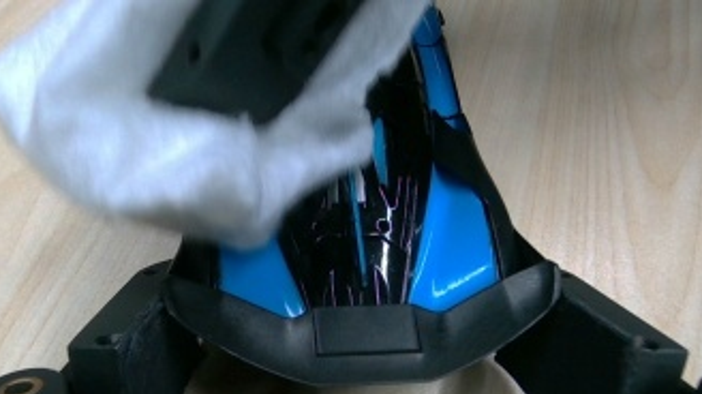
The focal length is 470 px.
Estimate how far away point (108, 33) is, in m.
0.060
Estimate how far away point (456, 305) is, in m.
0.072
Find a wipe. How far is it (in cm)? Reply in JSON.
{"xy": [189, 170], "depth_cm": 6.3}
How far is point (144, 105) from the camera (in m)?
0.066
